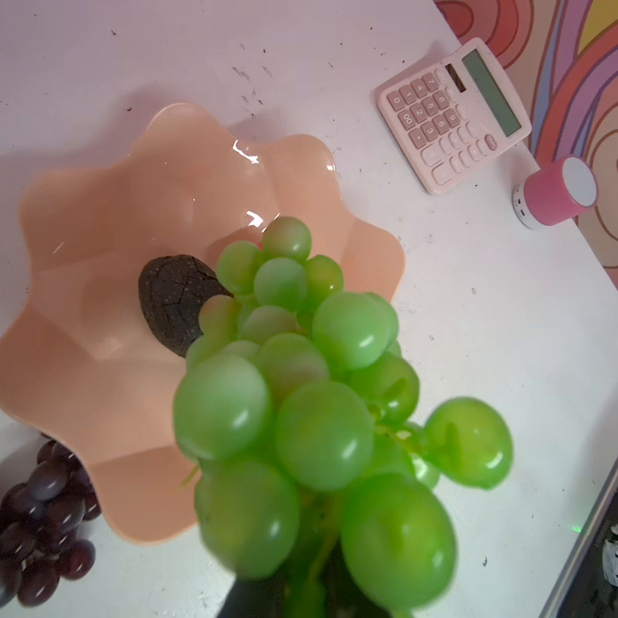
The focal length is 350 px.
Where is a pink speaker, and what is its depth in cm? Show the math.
Location: (558, 192)
Opposite edges: (543, 167), (565, 221)
Size in pixels = sqrt((565 - 543)^2 + (221 - 167)^2) = 58 px
True size: about 6.2 cm
Depth = focal length * true size / size in pixels = 350 * 6.2 / 58 = 37.4 cm
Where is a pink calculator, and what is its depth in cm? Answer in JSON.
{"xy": [452, 116], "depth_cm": 38.7}
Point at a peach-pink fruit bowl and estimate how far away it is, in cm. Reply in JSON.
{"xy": [100, 374], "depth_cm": 21.4}
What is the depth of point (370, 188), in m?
0.352
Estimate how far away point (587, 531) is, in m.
0.357
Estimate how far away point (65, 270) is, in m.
0.213
